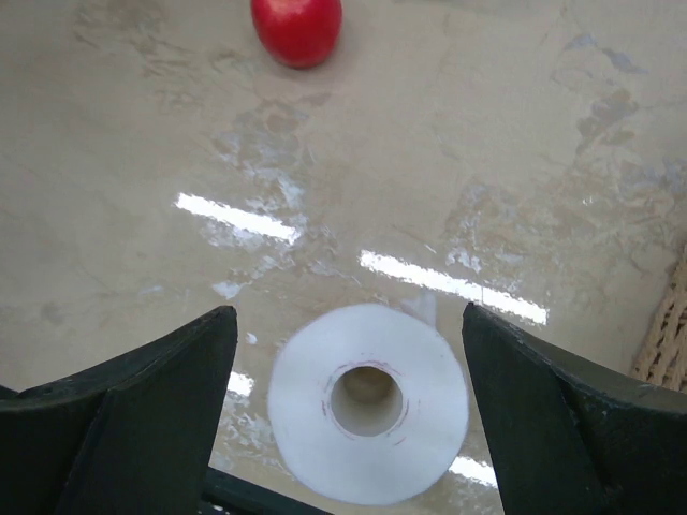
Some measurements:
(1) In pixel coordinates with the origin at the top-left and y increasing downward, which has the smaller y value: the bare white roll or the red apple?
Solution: the red apple
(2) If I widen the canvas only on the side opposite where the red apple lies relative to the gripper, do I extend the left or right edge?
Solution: right
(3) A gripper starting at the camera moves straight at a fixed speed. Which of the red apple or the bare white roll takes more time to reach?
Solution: the red apple
